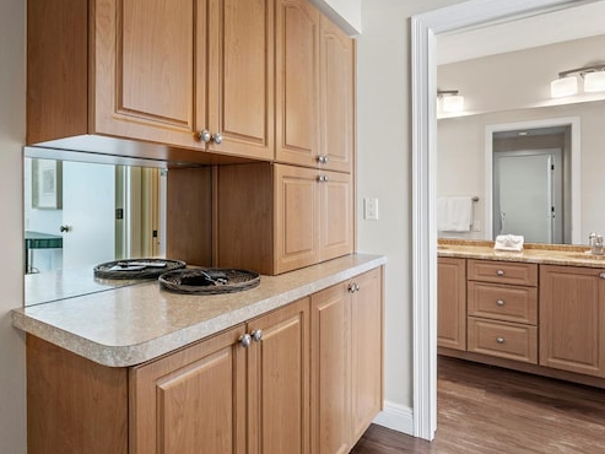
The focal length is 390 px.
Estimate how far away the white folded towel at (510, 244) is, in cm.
314.3
